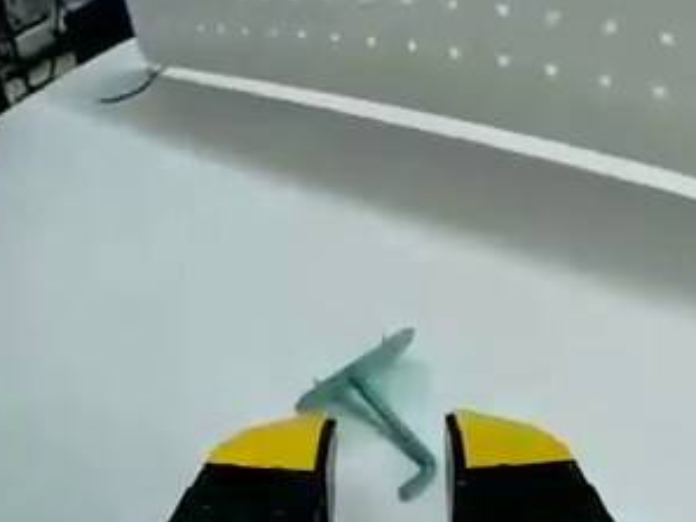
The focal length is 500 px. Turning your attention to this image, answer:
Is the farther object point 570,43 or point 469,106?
point 469,106

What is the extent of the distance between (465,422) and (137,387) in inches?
4.91

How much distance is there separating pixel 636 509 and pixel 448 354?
0.082 meters

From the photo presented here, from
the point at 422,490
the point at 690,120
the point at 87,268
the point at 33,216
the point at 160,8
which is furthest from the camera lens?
the point at 160,8

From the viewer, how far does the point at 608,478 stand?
12.1cm

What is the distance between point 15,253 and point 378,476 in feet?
0.779

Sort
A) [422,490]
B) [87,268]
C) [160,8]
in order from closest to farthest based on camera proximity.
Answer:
[422,490] → [87,268] → [160,8]

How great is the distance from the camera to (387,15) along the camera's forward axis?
23.4 centimetres

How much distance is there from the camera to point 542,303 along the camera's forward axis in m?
0.172

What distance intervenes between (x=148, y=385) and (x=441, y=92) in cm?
20.0

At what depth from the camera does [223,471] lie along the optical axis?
0.268 feet

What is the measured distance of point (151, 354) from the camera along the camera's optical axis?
183mm

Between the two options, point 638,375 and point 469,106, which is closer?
point 638,375

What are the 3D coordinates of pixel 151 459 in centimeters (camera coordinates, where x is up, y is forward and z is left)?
(-6.9, 15.0, 6.7)

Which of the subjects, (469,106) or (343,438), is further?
(469,106)

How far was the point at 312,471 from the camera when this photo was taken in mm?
85

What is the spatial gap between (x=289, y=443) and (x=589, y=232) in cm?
15.7

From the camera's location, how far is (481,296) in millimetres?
180

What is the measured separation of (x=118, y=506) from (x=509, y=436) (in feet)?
0.410

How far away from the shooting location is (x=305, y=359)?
17.3 cm

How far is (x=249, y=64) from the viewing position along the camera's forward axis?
0.325 meters

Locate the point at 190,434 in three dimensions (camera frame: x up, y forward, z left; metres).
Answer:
(-0.060, 0.156, 0.053)

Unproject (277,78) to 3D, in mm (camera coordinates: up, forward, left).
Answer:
(122, 318, 49)
